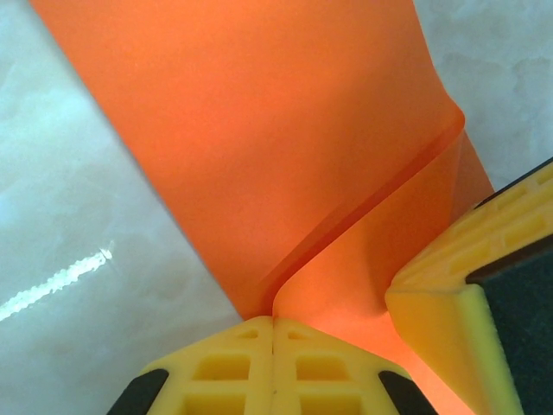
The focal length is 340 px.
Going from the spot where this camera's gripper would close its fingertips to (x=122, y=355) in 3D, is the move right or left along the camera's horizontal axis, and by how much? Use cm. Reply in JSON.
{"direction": "left", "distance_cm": 3.8}

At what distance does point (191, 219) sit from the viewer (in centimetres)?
8.8

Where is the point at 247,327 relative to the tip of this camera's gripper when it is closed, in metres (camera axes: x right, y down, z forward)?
(-0.007, -0.006, -0.011)

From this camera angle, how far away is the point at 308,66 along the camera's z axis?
0.316ft

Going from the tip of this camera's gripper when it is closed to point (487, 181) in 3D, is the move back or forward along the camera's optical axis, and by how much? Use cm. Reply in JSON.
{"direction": "forward", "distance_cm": 2.4}

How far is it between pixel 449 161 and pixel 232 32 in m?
0.079

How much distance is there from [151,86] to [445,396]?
13.2 centimetres

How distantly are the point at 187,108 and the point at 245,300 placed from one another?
0.174 feet

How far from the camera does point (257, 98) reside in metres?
0.092

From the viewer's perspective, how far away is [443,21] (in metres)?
0.111

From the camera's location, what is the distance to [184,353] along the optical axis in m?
0.070

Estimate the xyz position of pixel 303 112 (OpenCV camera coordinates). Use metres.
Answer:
(0.009, -0.028, 0.096)

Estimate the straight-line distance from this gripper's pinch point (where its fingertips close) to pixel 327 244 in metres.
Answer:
0.029

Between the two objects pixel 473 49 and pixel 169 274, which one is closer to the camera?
pixel 169 274

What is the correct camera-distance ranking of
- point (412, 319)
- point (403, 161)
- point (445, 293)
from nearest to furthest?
point (445, 293) → point (412, 319) → point (403, 161)

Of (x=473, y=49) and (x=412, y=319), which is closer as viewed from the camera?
(x=412, y=319)

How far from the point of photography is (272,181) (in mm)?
94

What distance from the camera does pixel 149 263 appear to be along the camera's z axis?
8.6 cm

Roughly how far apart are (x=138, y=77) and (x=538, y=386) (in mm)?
101

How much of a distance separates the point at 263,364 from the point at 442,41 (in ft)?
0.371

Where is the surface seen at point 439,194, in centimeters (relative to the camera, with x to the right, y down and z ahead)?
(5.5, -0.5, 11.1)

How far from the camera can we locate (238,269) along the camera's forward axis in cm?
9.2

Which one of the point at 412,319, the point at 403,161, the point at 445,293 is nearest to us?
the point at 445,293

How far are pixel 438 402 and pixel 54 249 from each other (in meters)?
0.125

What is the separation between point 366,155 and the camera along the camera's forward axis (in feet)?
0.337

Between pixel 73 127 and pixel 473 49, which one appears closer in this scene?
pixel 73 127

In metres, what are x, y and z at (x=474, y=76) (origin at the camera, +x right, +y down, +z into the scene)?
(0.070, -0.046, 0.116)
